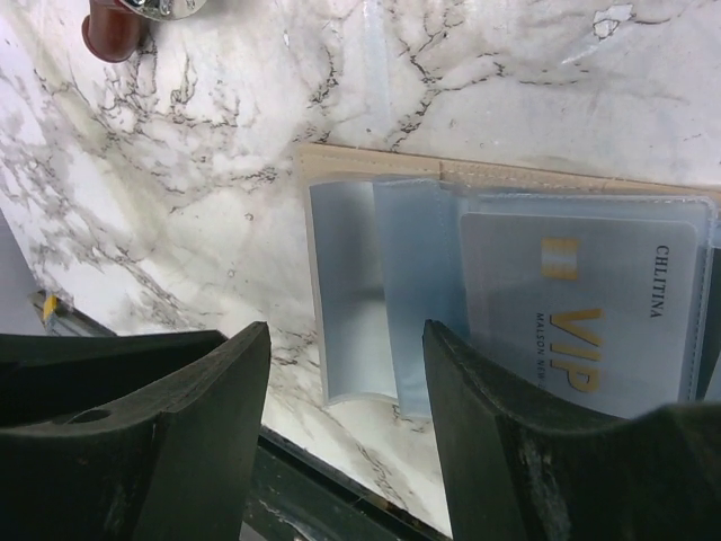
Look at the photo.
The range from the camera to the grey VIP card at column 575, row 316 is 11.1cm.
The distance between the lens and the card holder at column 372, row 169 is 14.9cm.
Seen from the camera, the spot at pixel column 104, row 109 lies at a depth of 24.4cm.
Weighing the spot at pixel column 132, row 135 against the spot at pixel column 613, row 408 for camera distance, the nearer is the spot at pixel column 613, row 408.
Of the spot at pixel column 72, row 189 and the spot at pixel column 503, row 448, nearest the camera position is the spot at pixel column 503, row 448.
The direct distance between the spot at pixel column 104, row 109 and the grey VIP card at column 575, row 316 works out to 25.9cm.
